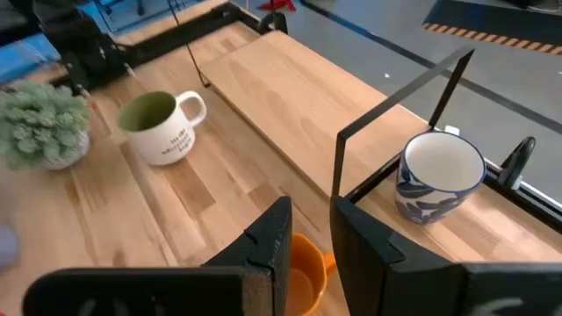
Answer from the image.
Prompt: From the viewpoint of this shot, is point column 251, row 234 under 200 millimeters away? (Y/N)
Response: Y.

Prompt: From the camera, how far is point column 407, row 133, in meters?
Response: 0.425 meters.

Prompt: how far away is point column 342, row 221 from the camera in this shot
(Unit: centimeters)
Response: 8.9 centimeters.

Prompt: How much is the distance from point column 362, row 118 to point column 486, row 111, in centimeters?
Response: 173.4 centimeters.

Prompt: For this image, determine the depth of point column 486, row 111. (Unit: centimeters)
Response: 161.5 centimeters.

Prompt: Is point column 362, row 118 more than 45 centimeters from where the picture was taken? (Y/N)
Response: N.

